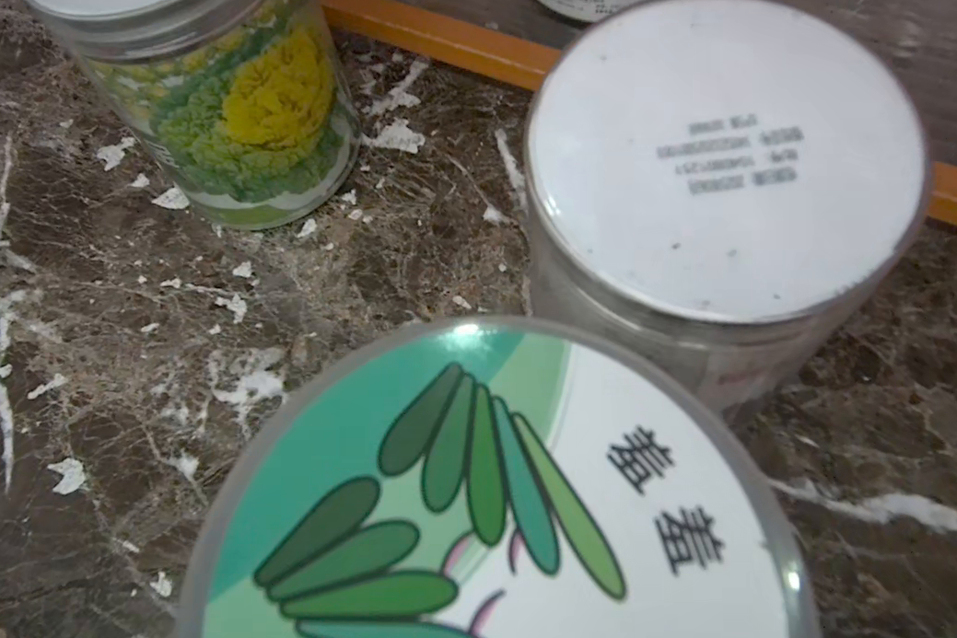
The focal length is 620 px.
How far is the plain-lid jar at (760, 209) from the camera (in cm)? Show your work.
True size ≈ 8.1 cm
Edges: (538, 93), (883, 274)
Size in the image = √((883 - 538)² + (274 - 93)²) = 390 px
Distance = focal length · true size / size in the image = 620 · 8.1 / 390 = 12.9 cm
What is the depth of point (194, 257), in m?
0.262
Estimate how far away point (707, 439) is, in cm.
9.0
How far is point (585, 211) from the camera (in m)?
0.132
